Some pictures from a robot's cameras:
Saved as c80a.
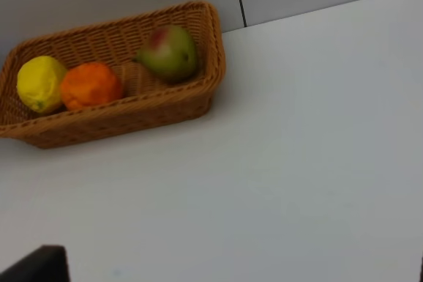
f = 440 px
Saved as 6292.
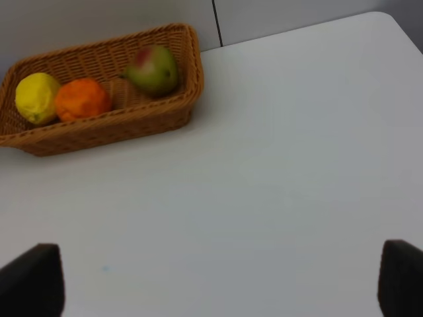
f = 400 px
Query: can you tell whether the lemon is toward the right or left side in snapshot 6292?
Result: left
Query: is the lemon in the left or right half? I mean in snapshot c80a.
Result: left
